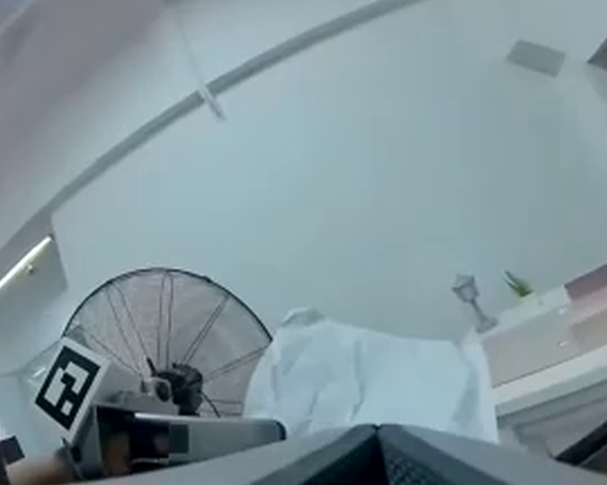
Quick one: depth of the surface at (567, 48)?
97.4 cm

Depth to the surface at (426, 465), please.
7.1 cm

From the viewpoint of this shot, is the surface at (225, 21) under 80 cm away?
no

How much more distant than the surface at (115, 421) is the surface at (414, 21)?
106.8 cm

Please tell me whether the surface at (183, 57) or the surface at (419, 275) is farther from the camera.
the surface at (183, 57)

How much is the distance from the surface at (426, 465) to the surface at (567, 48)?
158.0 cm

